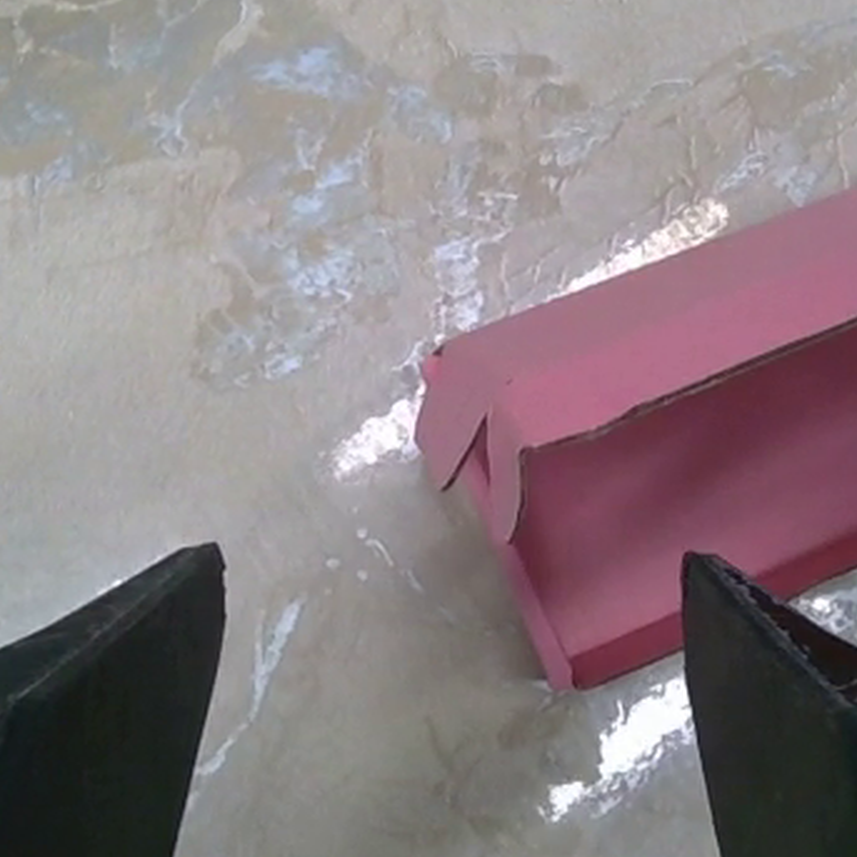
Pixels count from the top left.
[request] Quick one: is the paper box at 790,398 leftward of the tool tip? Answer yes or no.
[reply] no
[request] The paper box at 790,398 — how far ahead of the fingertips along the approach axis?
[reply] Looks like 8.9 centimetres.
